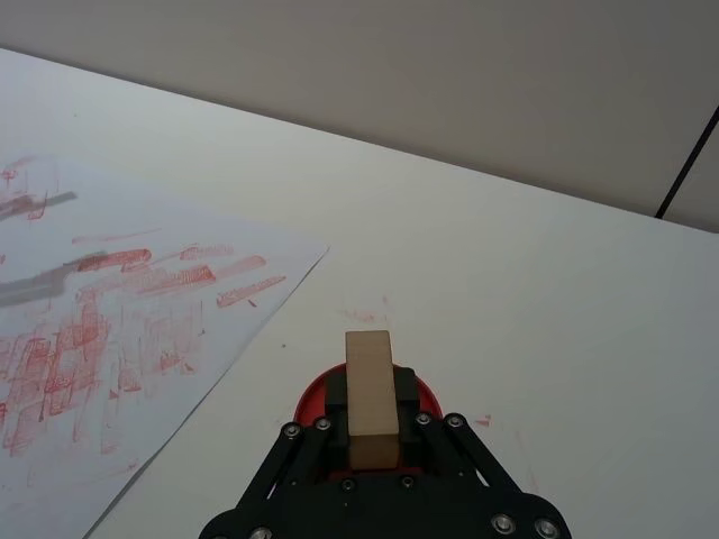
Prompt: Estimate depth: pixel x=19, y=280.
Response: ~25.8 centimetres

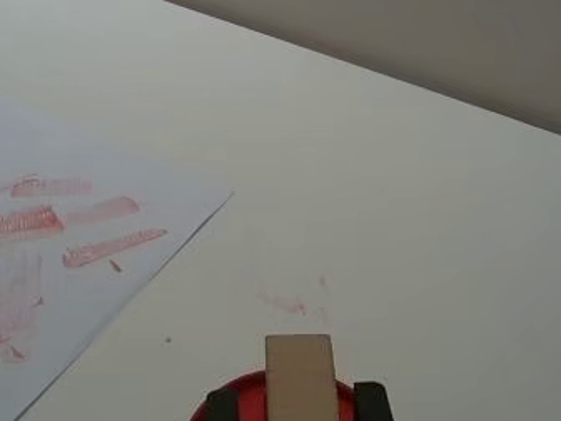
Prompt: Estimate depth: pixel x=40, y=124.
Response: ~31.4 centimetres

